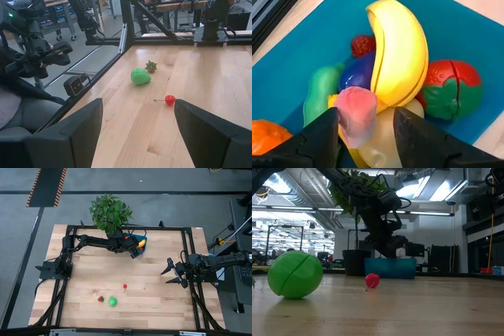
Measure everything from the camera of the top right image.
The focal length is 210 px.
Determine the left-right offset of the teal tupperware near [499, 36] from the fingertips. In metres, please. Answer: right by 0.071 metres
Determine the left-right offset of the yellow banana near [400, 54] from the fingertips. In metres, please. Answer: right by 0.022 metres
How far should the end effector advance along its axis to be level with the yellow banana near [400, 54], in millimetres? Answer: 29 millimetres
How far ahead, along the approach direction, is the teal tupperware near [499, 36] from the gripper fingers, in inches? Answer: 0.6 inches
